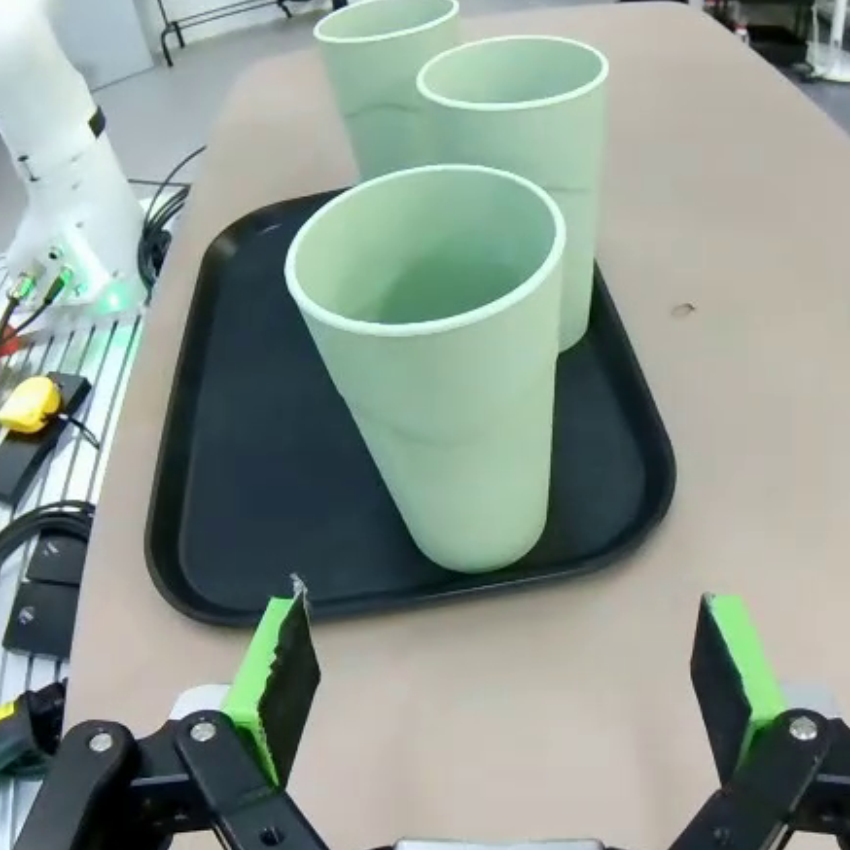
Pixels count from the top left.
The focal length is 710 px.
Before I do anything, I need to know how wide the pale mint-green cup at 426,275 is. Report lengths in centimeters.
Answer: 7.5 centimeters or so.
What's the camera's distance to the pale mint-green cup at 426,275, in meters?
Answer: 0.266 meters from the camera.
